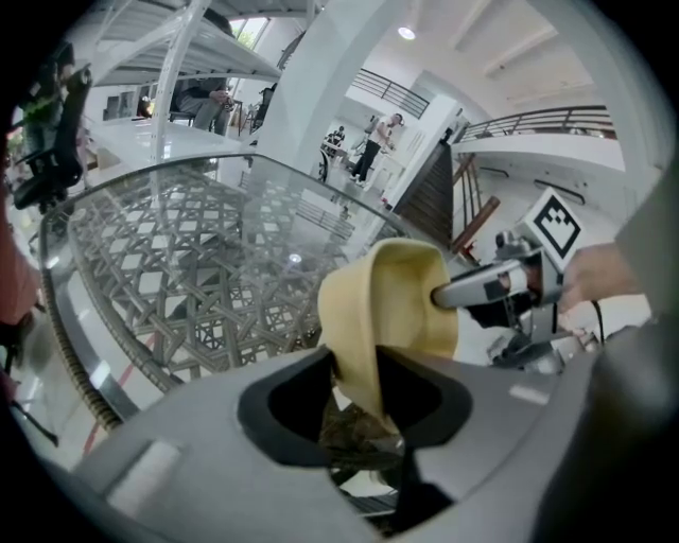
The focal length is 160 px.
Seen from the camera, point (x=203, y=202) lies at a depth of 19cm.
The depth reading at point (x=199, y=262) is 13cm.
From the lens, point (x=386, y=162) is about 238cm away.
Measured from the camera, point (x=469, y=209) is 257cm away.
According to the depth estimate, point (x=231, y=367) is 9cm from the camera.
